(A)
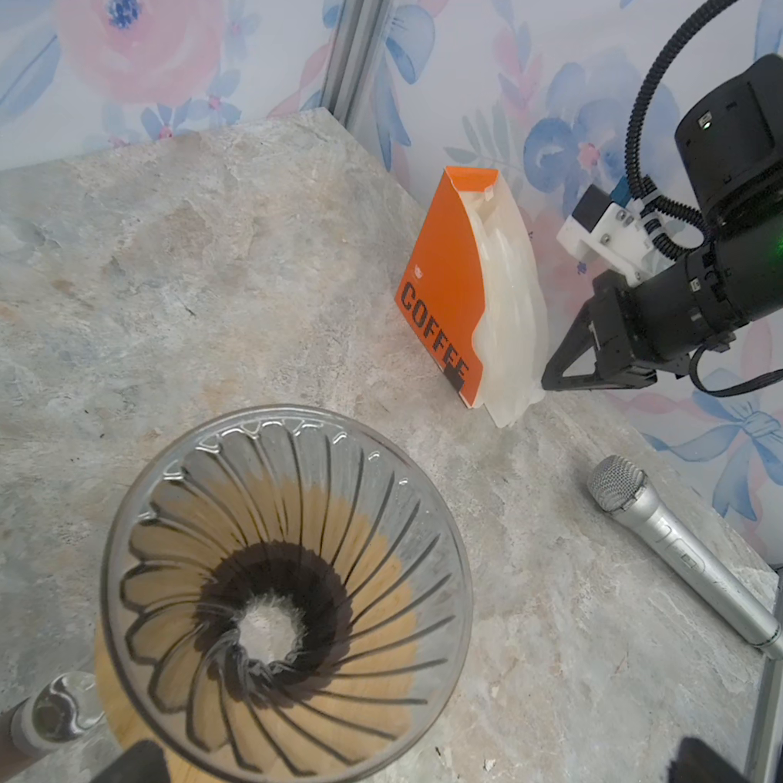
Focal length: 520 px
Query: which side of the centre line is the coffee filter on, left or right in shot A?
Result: Right.
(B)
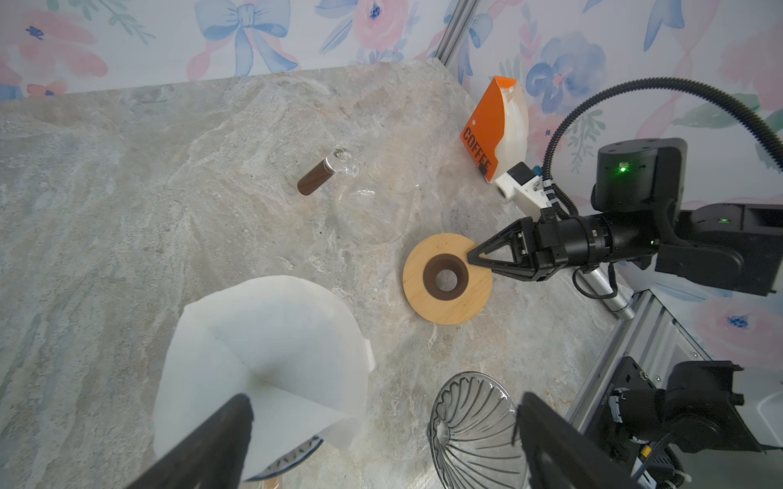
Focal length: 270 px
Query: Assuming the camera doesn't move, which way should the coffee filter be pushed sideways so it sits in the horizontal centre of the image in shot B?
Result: Right.
